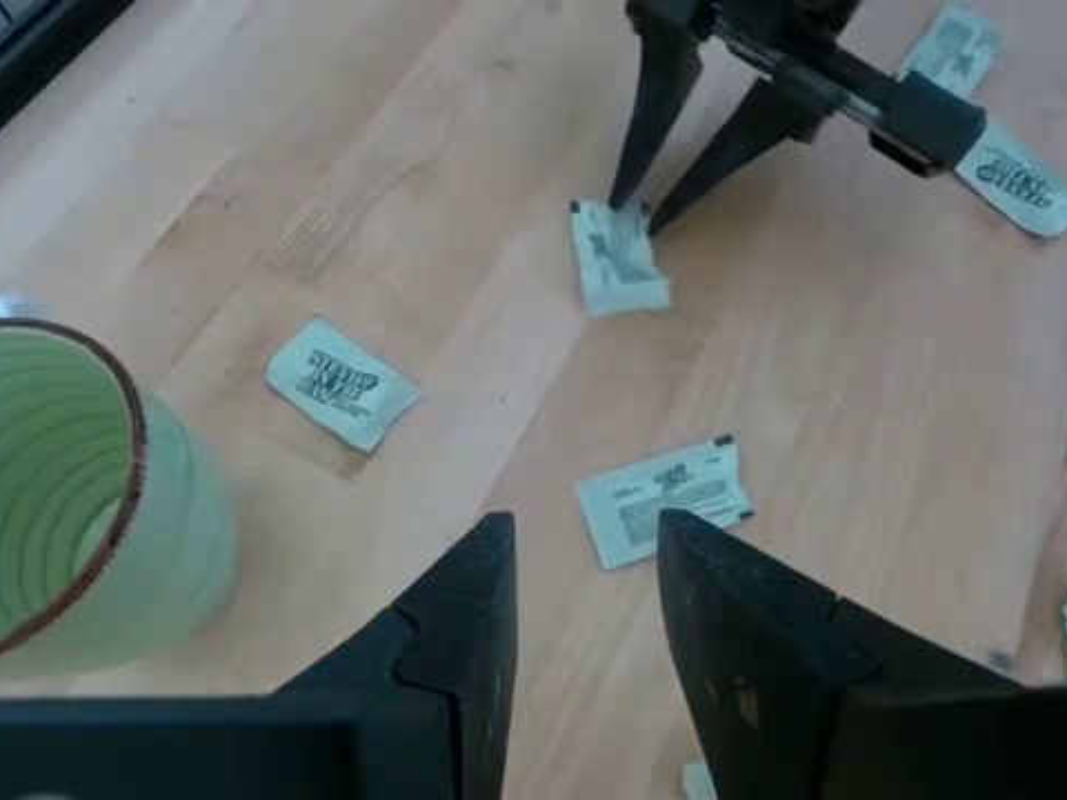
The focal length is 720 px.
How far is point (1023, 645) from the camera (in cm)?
24.3
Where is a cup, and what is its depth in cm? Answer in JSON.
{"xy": [16, 536], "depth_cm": 23.0}
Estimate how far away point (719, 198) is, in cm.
32.0
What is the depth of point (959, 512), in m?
0.262
